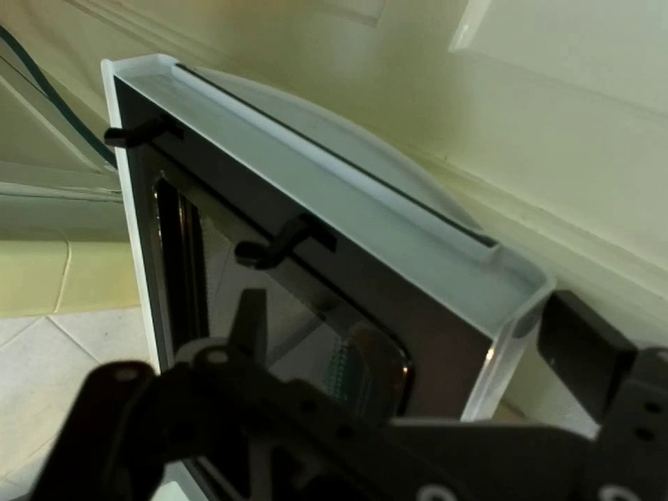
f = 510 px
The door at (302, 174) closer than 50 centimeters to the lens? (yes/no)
yes

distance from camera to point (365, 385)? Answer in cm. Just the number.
19.7

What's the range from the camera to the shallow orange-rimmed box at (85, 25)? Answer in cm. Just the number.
not in this picture

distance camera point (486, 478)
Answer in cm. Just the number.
8.4

